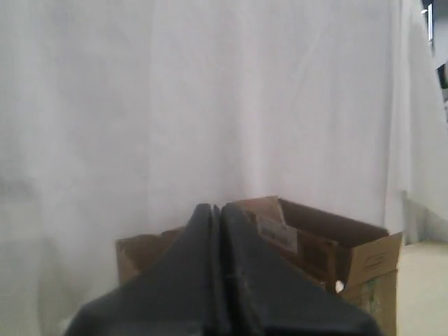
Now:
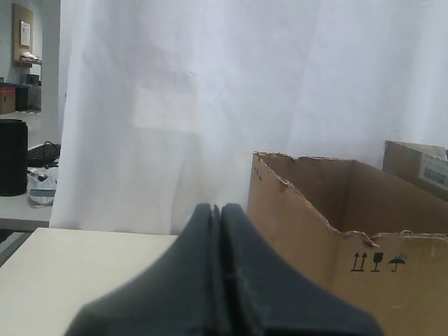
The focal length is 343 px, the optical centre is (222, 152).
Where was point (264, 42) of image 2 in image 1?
[105, 135]
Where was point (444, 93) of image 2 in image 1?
[268, 151]
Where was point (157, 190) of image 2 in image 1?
[10, 307]
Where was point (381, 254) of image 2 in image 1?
out of view
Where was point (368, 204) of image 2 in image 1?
hidden
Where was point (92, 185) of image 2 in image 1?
out of view
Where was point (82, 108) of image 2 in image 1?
out of view
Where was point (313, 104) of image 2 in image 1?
[163, 182]
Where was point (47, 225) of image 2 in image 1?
out of view
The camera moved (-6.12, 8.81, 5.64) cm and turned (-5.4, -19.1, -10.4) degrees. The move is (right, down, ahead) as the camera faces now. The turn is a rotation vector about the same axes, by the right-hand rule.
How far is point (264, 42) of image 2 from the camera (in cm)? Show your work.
Match in image 1: (105, 135)
Lens distortion: small
Corrected for the turn = (105, 135) rotated by (5.4, 19.1, 10.4) degrees = (230, 94)
Parallax in y = 94 - 42 = 52 px
Pixels from centre = 94 - 152 = -58 px
Depth = (focal length * move down - pixels from centre * move ahead) / parallax = (343 * 8.81 - (-58) * 5.64) / 52 = (3021.83 - (-327.12)) / 52 = 3348.95 / 52 = 64.4 cm
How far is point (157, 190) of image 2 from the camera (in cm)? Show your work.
Match in image 1: (10, 307)
Lens distortion: small
Corrected for the turn = (10, 307) rotated by (5.4, 19.1, 10.4) degrees = (132, 227)
Parallax in y = 227 - 190 = 37 px
Pixels from centre = 227 - 152 = 75 px
Depth = (focal length * move down - pixels from centre * move ahead) / parallax = (343 * 8.81 - 75 * 5.64) / 37 = (3021.83 - 423) / 37 = 2598.83 / 37 = 70.2 cm
